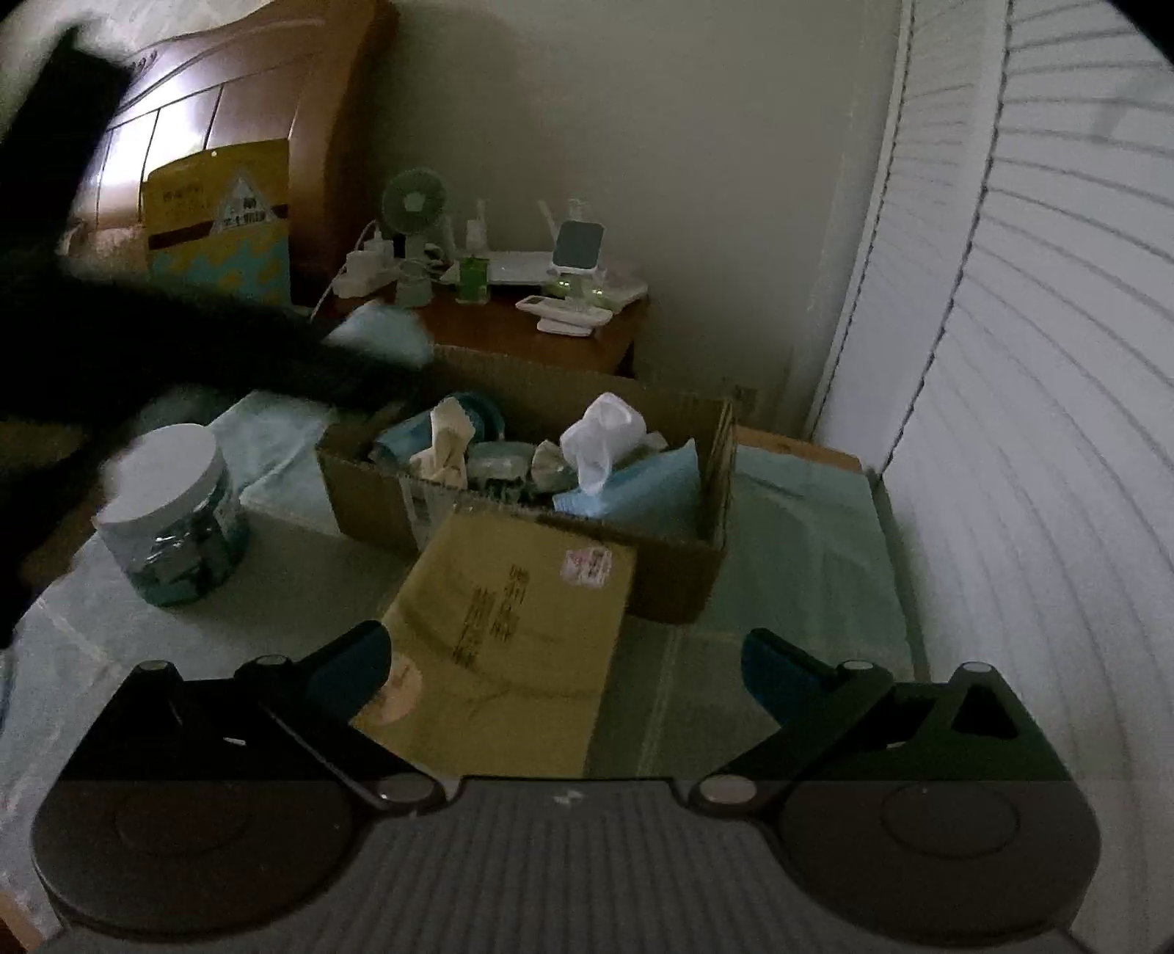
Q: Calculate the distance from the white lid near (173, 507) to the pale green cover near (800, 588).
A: 363mm or so.
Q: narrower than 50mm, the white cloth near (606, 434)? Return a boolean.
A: true
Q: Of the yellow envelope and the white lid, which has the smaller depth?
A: The yellow envelope, by the look of it.
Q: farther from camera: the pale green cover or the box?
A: It would be the pale green cover.
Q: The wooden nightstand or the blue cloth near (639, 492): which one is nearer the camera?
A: The blue cloth is nearer the lens.
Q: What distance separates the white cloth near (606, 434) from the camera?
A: I'd say 298mm.
